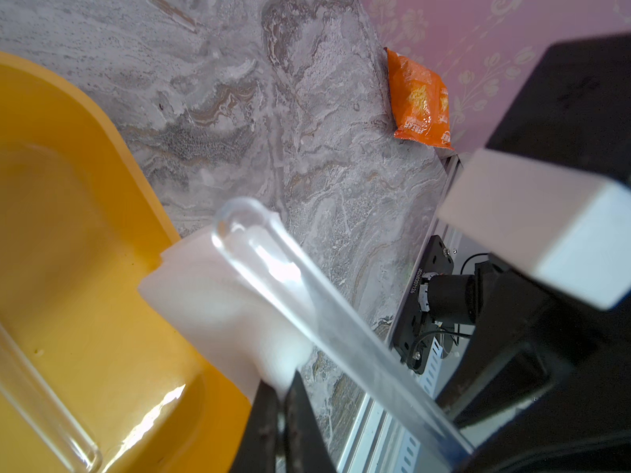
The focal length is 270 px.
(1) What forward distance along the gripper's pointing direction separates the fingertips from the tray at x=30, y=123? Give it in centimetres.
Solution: 9.3
